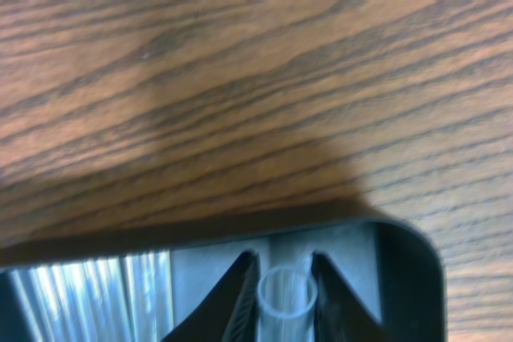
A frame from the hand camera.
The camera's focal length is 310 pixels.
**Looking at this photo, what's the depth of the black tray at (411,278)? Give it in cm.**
roughly 11.3 centimeters

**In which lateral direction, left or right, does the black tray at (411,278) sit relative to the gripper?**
right

